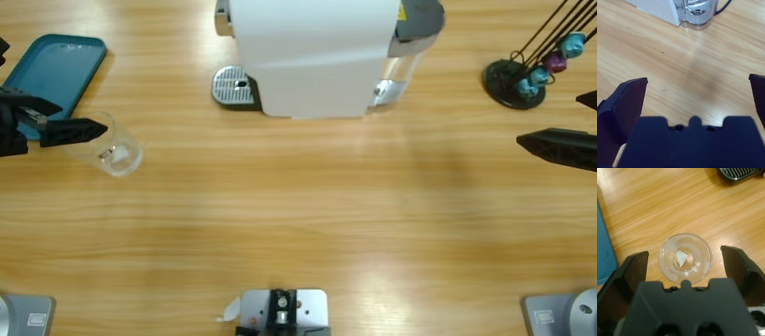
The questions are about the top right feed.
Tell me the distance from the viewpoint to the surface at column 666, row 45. 33.1 centimeters
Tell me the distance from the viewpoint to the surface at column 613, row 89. 33.3 centimeters
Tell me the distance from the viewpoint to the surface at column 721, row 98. 29.0 centimeters
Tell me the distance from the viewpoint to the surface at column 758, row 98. 9.8 centimeters
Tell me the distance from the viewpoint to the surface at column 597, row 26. 37.0 centimeters
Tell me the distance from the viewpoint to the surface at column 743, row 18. 31.0 centimeters
